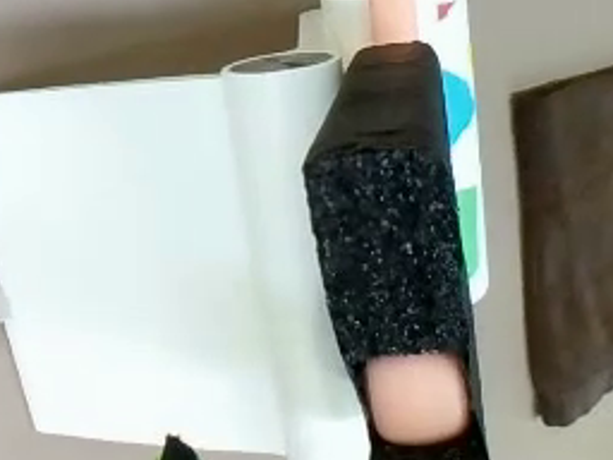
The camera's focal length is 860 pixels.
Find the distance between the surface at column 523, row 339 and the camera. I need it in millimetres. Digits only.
378
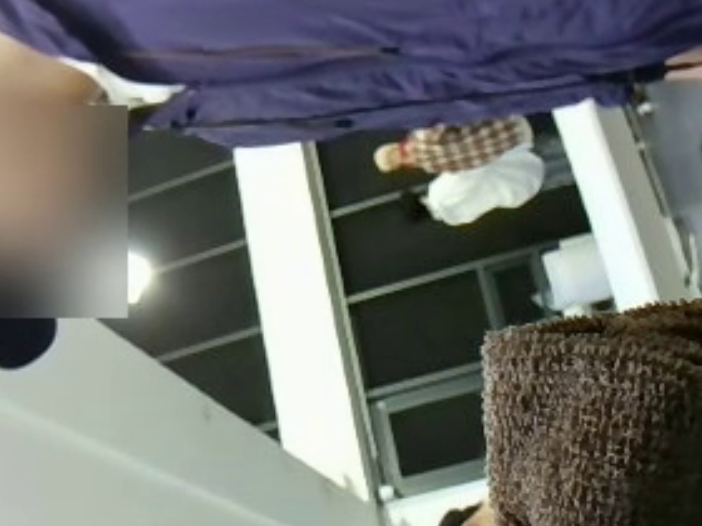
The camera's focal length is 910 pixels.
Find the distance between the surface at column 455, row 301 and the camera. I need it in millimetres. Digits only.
6182
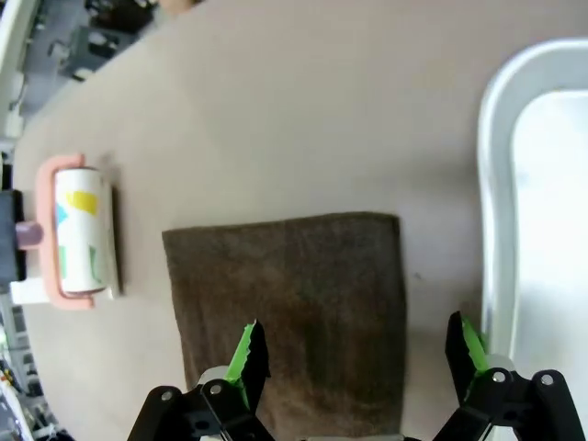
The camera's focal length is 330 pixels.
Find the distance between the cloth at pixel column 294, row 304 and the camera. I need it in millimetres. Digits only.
177
